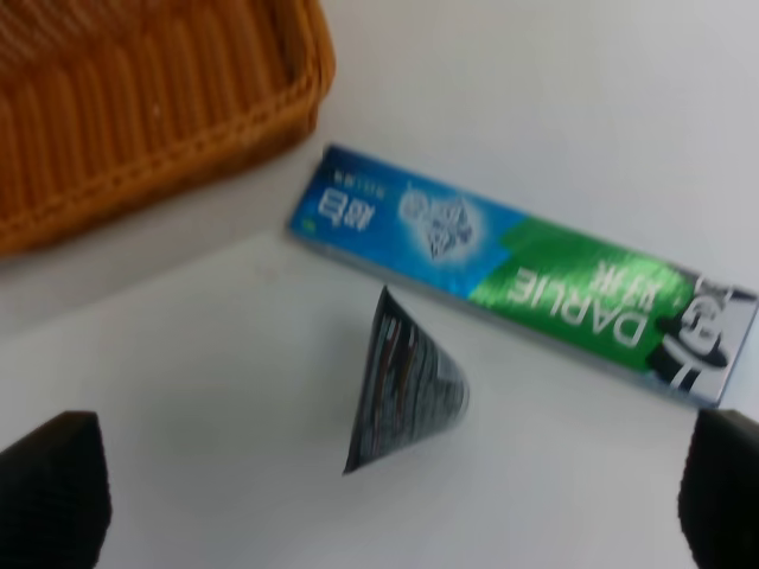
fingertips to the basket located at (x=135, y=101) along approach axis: 39.2 centimetres
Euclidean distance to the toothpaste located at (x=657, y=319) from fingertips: 25.5 centimetres
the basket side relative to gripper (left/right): left
